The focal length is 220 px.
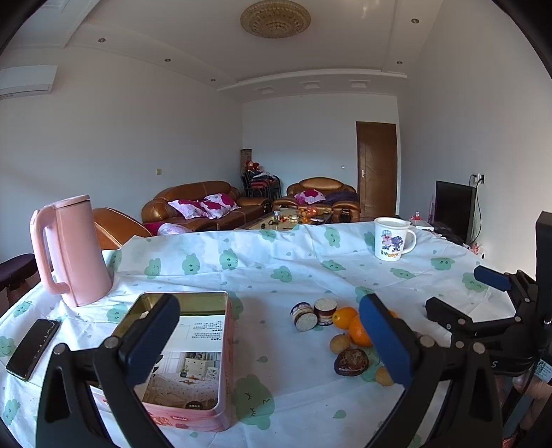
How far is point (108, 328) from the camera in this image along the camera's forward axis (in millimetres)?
238

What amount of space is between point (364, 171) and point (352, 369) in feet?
14.950

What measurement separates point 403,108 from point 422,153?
53.53 inches

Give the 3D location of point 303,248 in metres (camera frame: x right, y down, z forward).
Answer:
(0.070, 0.063, 0.548)

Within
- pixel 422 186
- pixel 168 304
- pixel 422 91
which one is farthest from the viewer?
pixel 422 186

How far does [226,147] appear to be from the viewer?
13.951ft

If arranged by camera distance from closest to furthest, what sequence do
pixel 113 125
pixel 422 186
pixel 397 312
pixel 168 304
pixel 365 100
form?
1. pixel 168 304
2. pixel 397 312
3. pixel 113 125
4. pixel 422 186
5. pixel 365 100

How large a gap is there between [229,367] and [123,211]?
8.921 ft

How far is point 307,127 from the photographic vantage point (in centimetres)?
435.3

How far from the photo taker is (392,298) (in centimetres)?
33.5

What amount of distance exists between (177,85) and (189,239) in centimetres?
351.4

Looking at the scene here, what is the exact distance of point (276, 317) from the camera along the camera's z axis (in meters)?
0.313

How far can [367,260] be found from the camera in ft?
1.683

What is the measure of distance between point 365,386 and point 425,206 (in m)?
3.241

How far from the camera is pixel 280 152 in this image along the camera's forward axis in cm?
465.6

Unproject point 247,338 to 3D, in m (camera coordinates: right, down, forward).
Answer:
(-0.038, 0.158, 0.267)

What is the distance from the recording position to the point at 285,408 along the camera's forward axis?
156mm

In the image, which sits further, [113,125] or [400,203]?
[400,203]

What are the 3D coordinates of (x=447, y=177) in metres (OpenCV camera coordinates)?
(1.941, -0.545, 1.823)

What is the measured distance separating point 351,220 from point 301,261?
3019 mm

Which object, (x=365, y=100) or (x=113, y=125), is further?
(x=365, y=100)

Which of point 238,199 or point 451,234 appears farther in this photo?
point 238,199

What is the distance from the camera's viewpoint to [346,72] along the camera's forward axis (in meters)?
2.991
